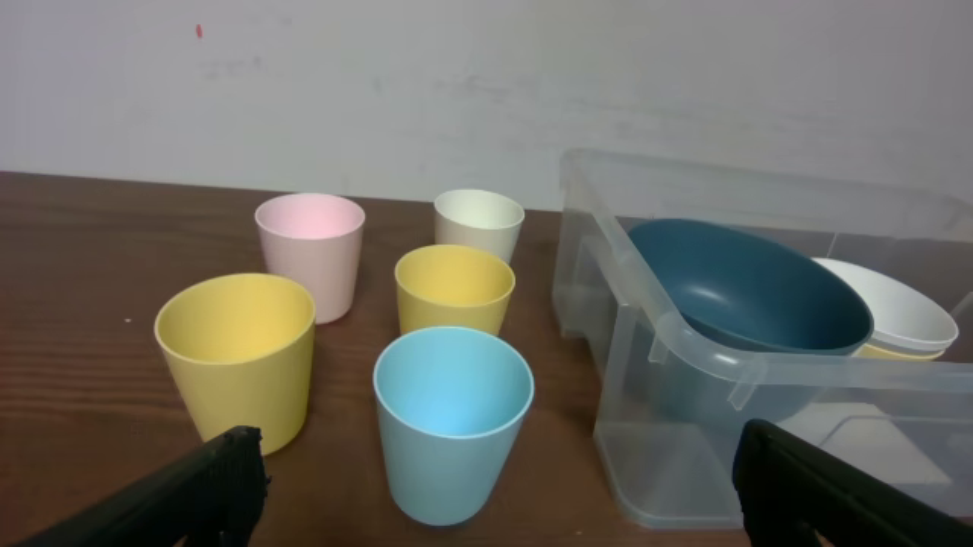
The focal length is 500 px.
the dark teal bowl @ (754, 295) left/right of gripper = Right
gripper lateral delta to the ribbed yellow cup @ (234, 325) = Left by 0.152m
the blue cup @ (453, 379) left or right of hand = Left
the ribbed yellow cup @ (234, 325) approach depth from fingertips = 0.178m
the dark teal bowl @ (754, 295) z distance from camera = 0.401m
